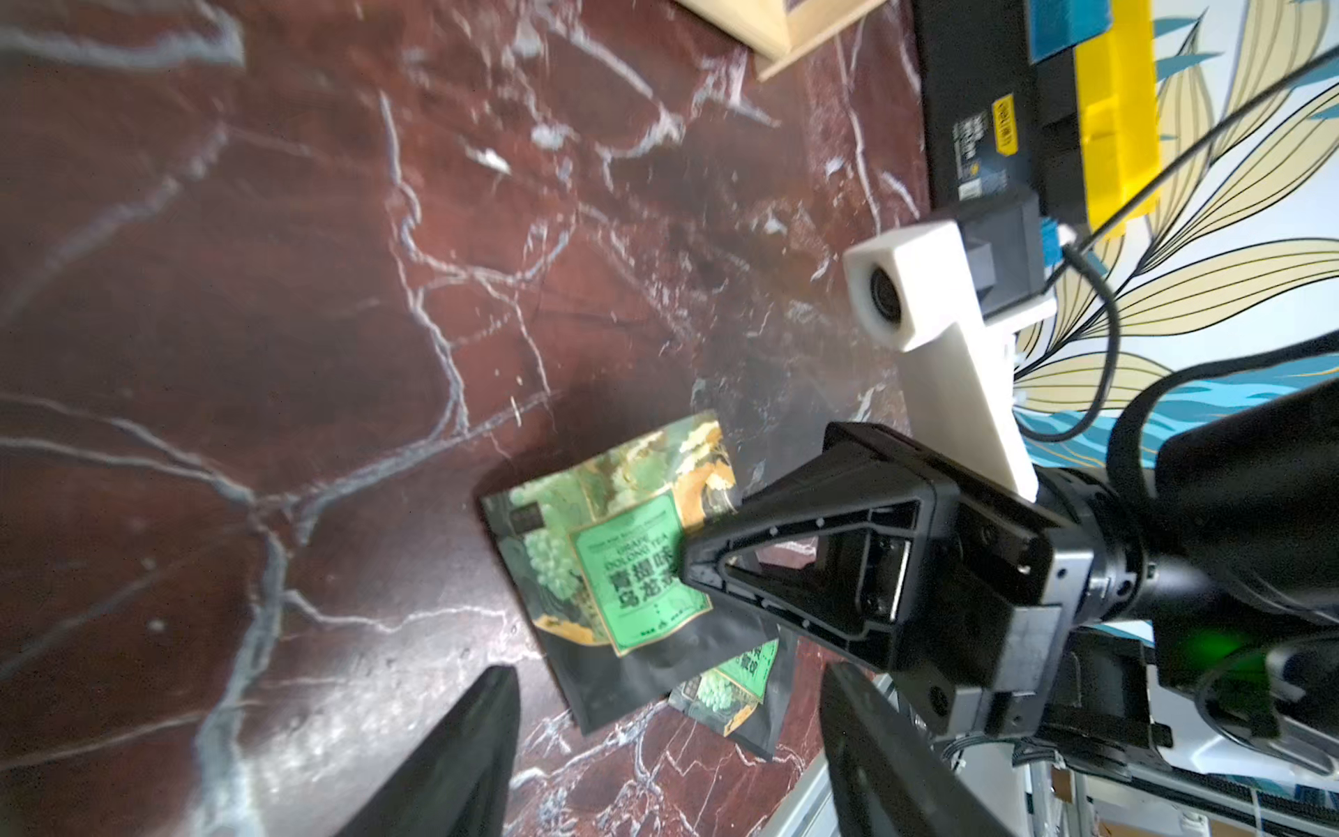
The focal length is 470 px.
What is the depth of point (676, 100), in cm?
22.7
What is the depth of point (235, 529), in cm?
10.8
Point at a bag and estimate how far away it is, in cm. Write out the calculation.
Location: (588, 527)
Endpoints: (596, 457), (684, 680)
Apparent span = sqrt((684 - 596)^2 + (680 - 457)^2) = 240 px
Actual span ≈ 8.3 cm
Depth = focal length * actual span / apparent span = 470 * 8.3 / 240 = 16.3 cm
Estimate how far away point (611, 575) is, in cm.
15.3
